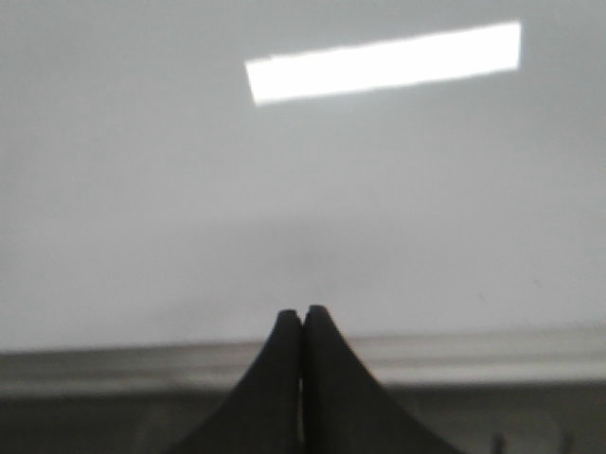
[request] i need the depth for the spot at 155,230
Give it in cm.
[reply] 21.1cm
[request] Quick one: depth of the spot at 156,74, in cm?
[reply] 21.7cm
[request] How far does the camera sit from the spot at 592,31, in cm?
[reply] 20.4cm
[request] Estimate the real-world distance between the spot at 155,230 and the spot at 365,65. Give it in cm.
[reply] 12.1cm
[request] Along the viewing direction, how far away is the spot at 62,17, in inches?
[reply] 8.8in
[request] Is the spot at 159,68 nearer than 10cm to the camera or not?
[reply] no
